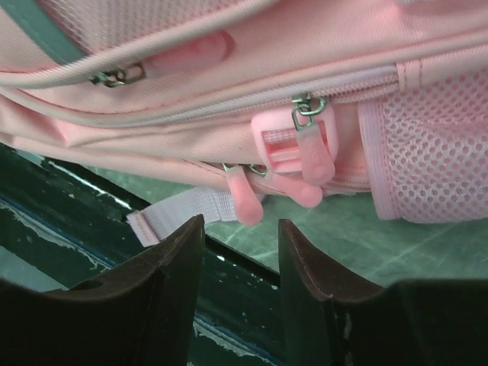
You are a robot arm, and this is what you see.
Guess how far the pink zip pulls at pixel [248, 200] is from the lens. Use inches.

6.5 in

